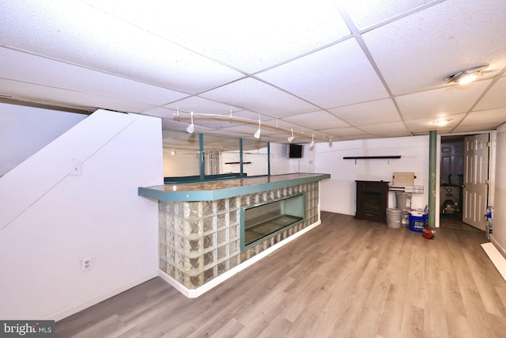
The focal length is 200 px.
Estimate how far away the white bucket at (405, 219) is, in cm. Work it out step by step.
Edge pixels: (405, 210), (404, 226)
Real span ≈ 37.5 cm
Span in the image = √((405 - 404)² + (226 - 210)²) = 16 px
Depth = focal length · real span / span in the image = 200 · 37.5 / 16 = 468.8 cm
